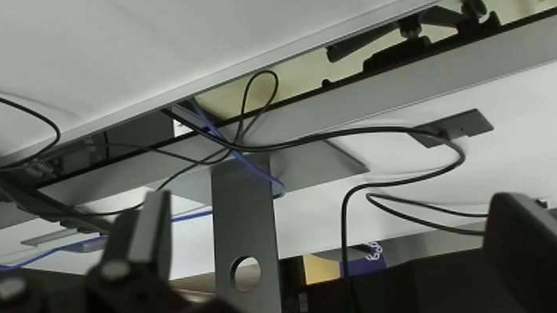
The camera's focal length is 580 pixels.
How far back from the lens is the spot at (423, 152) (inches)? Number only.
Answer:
27.7
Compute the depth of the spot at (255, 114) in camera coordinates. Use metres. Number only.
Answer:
0.639
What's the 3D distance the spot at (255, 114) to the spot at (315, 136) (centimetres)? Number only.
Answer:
7.3
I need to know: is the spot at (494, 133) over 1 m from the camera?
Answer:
No
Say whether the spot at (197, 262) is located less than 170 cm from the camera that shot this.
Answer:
Yes
